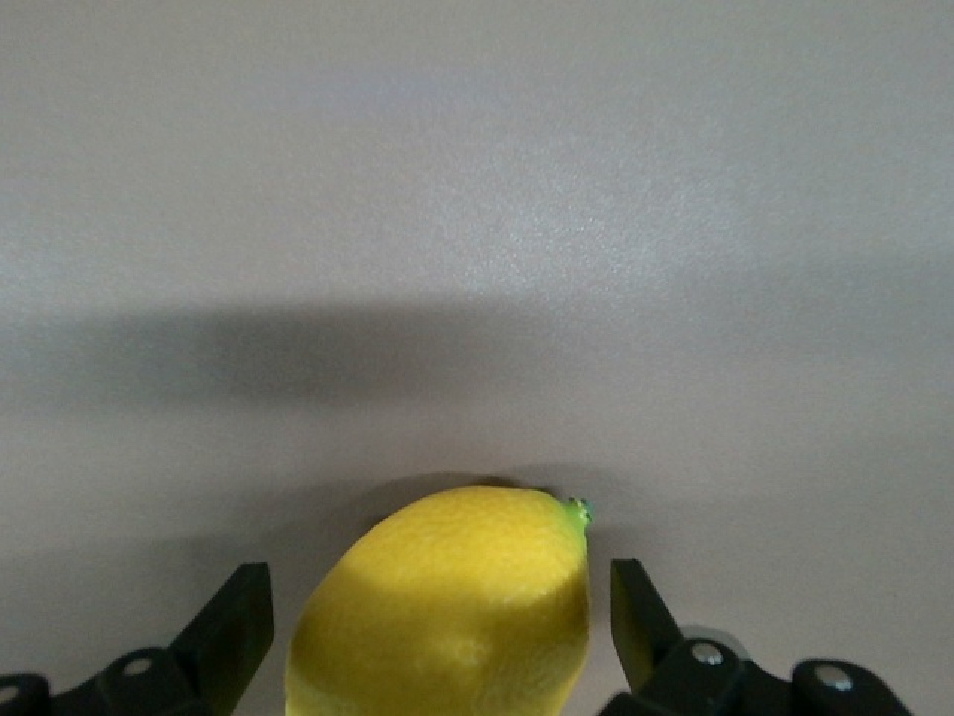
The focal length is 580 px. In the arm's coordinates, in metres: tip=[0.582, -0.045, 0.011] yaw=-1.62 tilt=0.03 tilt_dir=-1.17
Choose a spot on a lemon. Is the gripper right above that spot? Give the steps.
Lemon: pixel (443, 604)
Where the gripper would land: (442, 570)
Error right in the image ≈ 0.002 m
Error up in the image ≈ 0.010 m (as if seen from straight overhead; perspective puts the point's pixel below the landing spot)
Image right, in the arm's axes = (cos(yaw), sin(yaw)) = (cos(-1.62), sin(-1.62)) = (-0.049, -0.999)
Image up, in the arm's axes = (-sin(yaw), cos(yaw)) = (0.999, -0.049)
Move = error right × image right + error up × image up = 0.002 × (-0.049, -0.999) + 0.010 × (0.999, -0.049) = (0.010, -0.002) m
Target = tip + move = (0.582, -0.045) + (0.010, -0.002) = (0.592, -0.047) m
Distance to move = √(0.010² + (-0.002)²) = 0.010 m
Lined up (within 0.02 m)? 0.010 < 0.02, so yes
